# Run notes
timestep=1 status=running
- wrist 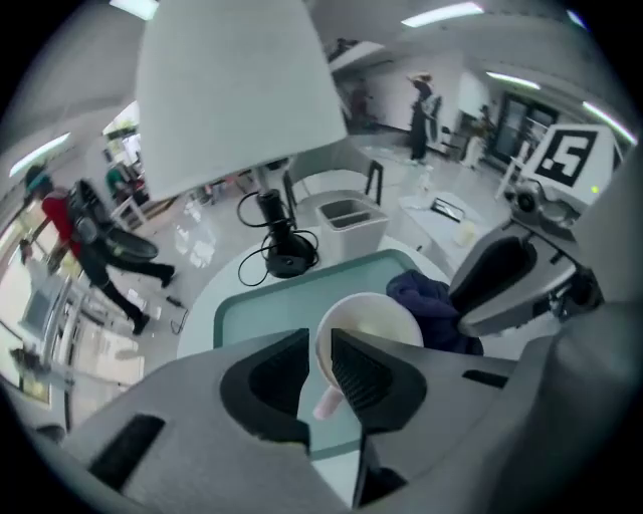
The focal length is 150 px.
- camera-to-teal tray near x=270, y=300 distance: 0.23 m.
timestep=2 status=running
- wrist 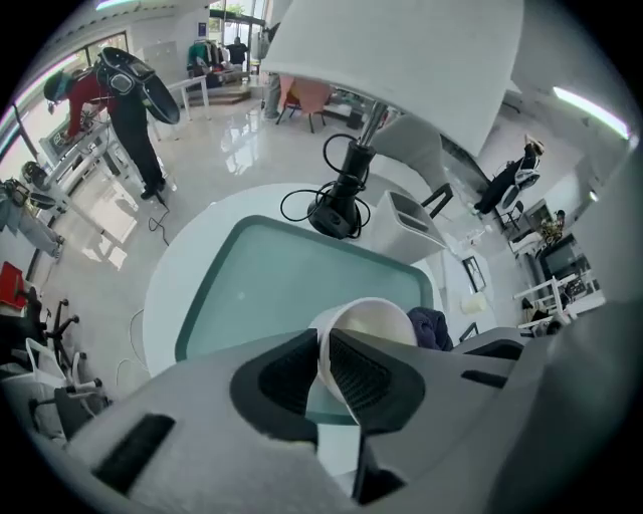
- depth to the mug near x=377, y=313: 0.13 m.
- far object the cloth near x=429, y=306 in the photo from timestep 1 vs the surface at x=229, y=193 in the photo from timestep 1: The surface at x=229, y=193 in the photo from timestep 1.
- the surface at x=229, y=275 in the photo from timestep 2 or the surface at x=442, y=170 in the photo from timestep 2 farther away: The surface at x=442, y=170 in the photo from timestep 2.
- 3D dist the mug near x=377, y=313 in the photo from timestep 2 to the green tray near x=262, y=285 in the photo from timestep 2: 0.14 m.
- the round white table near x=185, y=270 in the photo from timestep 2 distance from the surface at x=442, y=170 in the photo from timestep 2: 1.03 m.
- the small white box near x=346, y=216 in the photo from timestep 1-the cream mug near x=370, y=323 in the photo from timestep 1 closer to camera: The cream mug.
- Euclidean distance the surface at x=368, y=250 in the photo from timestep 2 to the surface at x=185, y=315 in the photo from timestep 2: 0.27 m.
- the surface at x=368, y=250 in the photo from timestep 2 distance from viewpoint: 0.23 m.
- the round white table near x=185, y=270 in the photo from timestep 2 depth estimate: 0.17 m.
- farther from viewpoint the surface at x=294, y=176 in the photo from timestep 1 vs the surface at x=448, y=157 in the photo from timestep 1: The surface at x=448, y=157 in the photo from timestep 1.
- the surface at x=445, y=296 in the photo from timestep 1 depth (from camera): 0.11 m.
